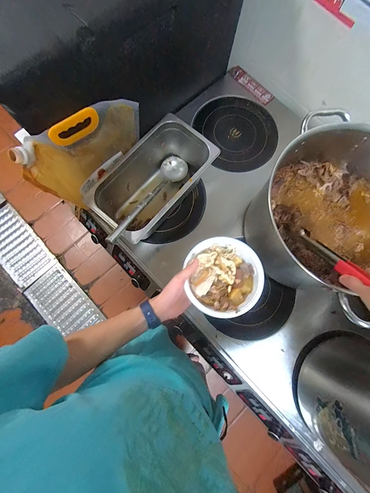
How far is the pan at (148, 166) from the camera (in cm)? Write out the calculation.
Edges: (208, 140), (109, 240)
Physical size: about 38.5 cm
Size in the image = sqrt((208 - 109)^2 + (240 - 140)^2) = 141 px
Focal length: about 220 px
Depth = focal length * physical size / size in the image = 220 * 38.5 / 141 = 60.1 cm
